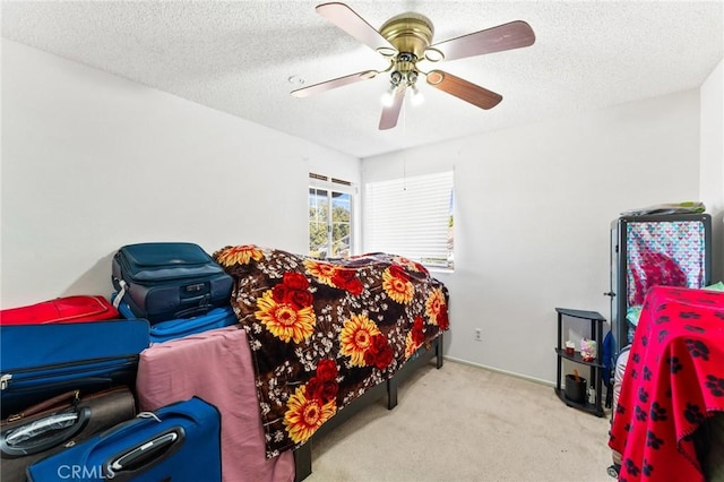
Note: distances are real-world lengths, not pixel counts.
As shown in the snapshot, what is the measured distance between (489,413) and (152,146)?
3.09m

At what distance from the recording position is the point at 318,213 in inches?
135

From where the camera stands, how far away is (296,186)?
304cm

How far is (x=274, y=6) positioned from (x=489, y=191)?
243cm

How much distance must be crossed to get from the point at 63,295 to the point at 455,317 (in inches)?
124

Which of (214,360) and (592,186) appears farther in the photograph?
(592,186)

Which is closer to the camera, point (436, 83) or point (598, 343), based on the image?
point (436, 83)

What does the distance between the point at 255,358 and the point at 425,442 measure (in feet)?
4.18

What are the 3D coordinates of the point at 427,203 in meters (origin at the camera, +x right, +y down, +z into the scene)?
(0.76, -0.44, 3.42)

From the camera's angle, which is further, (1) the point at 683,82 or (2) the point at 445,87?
(1) the point at 683,82

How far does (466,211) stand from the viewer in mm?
3121

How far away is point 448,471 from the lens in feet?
5.49

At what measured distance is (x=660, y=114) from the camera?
219 centimetres

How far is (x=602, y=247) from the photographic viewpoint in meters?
2.42

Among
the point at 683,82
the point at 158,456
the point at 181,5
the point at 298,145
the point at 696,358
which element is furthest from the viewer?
the point at 298,145

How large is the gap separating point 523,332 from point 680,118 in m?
2.03

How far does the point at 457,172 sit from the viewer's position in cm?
316

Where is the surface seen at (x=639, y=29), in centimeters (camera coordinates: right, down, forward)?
(138, -105, 145)

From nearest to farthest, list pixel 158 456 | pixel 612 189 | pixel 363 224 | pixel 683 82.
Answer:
pixel 158 456 → pixel 683 82 → pixel 612 189 → pixel 363 224

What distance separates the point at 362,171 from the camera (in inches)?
154

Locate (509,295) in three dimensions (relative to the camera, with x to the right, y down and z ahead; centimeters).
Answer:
(144, 54, 287)

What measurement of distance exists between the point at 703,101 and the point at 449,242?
82.3 inches

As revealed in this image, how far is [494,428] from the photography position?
2.04 metres
